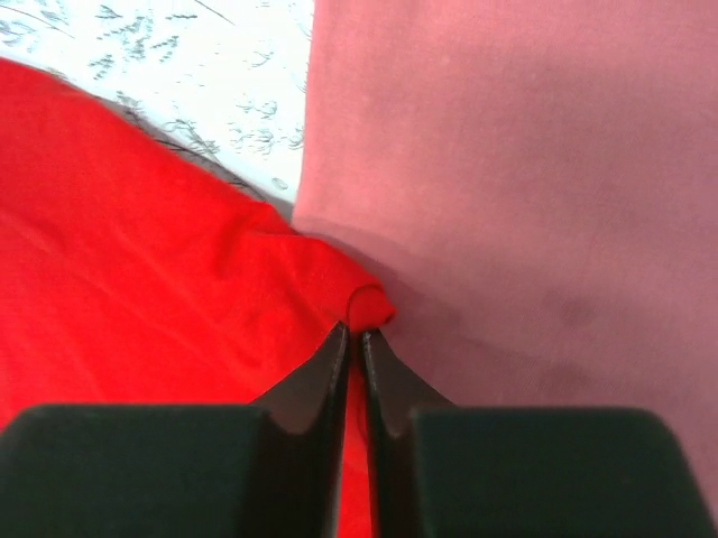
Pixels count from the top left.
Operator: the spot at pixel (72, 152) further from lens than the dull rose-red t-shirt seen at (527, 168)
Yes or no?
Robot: Yes
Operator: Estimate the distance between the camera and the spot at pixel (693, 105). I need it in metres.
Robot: 0.109 m
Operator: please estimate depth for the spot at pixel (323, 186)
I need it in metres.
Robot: 0.154 m
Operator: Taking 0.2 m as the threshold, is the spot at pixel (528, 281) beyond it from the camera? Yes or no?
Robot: No
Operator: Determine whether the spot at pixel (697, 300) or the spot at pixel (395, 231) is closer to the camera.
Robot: The spot at pixel (697, 300)
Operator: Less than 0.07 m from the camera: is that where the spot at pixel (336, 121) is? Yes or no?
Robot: No
